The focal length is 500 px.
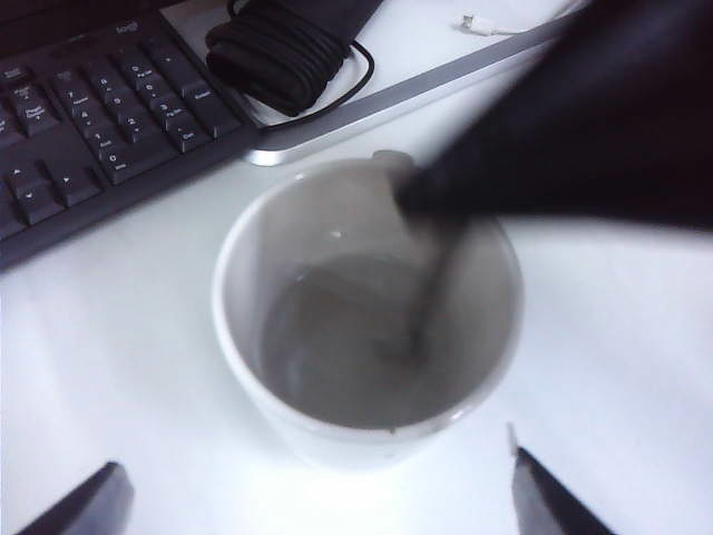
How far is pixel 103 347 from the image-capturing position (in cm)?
24.7

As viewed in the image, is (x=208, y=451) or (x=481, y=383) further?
(x=208, y=451)

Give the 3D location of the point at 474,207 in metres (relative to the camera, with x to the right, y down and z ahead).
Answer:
(0.022, -0.013, 0.104)

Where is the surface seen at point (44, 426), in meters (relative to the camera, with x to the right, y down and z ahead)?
(-0.144, 0.071, 0.228)

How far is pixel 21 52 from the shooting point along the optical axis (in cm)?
30.5

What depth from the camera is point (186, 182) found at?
0.298 metres

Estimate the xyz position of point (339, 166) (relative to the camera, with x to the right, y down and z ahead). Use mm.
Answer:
(-8, -31, 152)

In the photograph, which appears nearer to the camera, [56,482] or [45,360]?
[56,482]

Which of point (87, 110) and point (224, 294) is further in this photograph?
point (87, 110)

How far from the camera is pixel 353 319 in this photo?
0.804 ft

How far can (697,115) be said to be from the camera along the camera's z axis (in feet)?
0.289

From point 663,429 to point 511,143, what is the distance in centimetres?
21.4

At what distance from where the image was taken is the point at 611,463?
23.5cm

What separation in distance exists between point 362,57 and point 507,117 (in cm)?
29.2

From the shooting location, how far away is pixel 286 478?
0.223 meters

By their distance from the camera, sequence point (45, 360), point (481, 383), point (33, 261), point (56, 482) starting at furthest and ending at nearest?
point (33, 261) → point (45, 360) → point (56, 482) → point (481, 383)

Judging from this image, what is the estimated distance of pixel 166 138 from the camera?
0.914ft

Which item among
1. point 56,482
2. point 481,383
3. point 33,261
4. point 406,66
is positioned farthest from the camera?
point 406,66

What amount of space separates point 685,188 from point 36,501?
0.844 feet

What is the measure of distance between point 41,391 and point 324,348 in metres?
0.132

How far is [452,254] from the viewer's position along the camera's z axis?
0.166m

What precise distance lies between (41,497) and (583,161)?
9.58 inches

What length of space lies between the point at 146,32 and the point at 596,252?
0.305 metres
